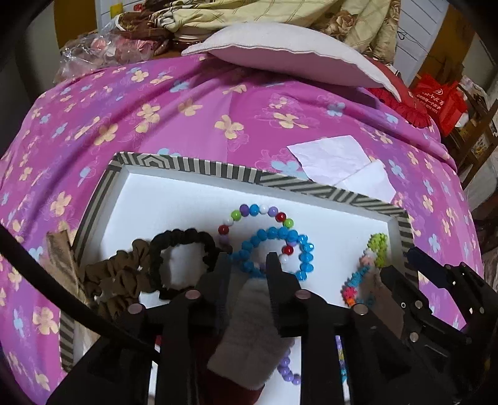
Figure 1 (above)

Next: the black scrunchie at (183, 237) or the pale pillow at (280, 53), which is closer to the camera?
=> The black scrunchie.
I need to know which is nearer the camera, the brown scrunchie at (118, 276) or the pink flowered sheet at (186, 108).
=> The brown scrunchie.
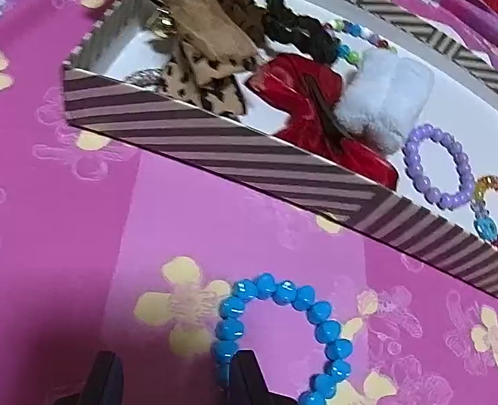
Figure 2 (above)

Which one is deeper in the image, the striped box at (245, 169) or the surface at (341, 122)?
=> The surface at (341, 122).
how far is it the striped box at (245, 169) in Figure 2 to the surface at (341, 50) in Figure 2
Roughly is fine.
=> 6 inches.
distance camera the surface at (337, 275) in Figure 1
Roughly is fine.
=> 6 inches.
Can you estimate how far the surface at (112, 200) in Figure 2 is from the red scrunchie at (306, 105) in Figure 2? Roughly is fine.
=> 5 inches.
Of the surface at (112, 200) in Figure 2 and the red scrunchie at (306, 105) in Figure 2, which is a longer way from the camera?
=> The red scrunchie at (306, 105) in Figure 2.
